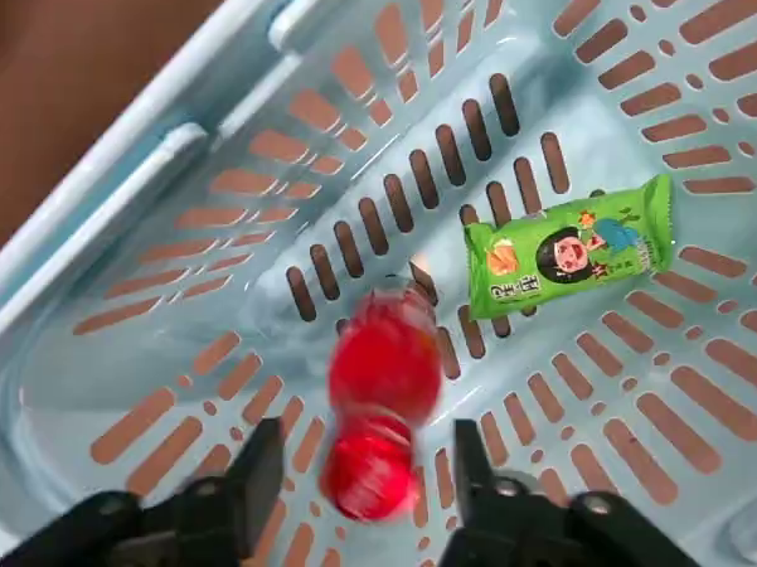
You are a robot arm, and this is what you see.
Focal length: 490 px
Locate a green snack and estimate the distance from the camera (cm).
column 569, row 251, 27.6 centimetres
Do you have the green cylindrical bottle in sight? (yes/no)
no
